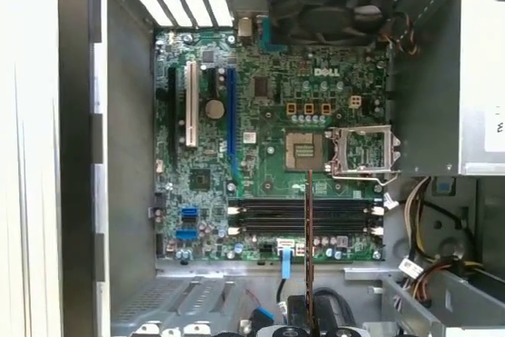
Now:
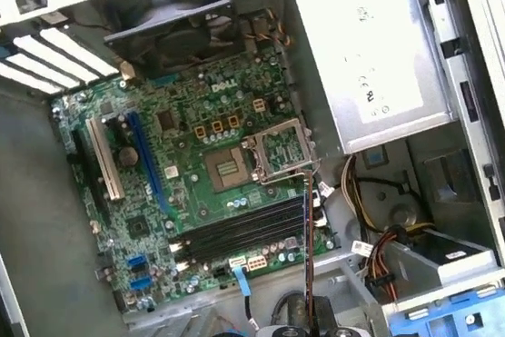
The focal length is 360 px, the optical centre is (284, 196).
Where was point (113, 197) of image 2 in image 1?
[188, 143]
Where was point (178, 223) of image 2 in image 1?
[240, 189]
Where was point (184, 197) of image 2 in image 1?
[254, 166]
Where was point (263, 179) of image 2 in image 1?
[336, 173]
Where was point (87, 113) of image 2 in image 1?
[188, 55]
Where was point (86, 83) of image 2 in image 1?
[197, 26]
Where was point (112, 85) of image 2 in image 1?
[220, 37]
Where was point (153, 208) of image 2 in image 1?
[221, 166]
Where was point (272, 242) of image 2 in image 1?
[324, 236]
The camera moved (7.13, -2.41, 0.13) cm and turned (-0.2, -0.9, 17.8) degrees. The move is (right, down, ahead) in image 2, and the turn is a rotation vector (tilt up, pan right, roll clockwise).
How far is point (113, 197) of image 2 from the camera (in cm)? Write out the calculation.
Same point in image 1: (188, 143)
Lens distortion: small
Without the rotation = (188, 143) rotated by (0.2, 0.9, -17.8) degrees = (182, 173)
Parallax in x = 182 − 113 = 69 px
Pixels from centre = 182 − 284 = -102 px
Depth = (focal length × move right − pixels from centre × move ahead) ÷ parallax = (360 × 7.13 − (-102) × 0.13) ÷ 69 = (2566.8 − (-13.26)) ÷ 69 = 2580.06 ÷ 69 = 37.4 cm
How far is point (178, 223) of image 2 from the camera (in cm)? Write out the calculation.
Same point in image 1: (240, 189)
Lens distortion: small
Without the rotation = (240, 189) rotated by (0.2, 0.9, -17.8) degrees = (245, 201)
Parallax in x = 245 − 178 = 67 px
Pixels from centre = 245 − 284 = -39 px
Depth = (focal length × move right − pixels from centre × move ahead) ÷ parallax = (360 × 7.13 − (-39) × 0.13) ÷ 67 = (2566.8 − (-5.07)) ÷ 67 = 2571.87 ÷ 67 = 38.4 cm
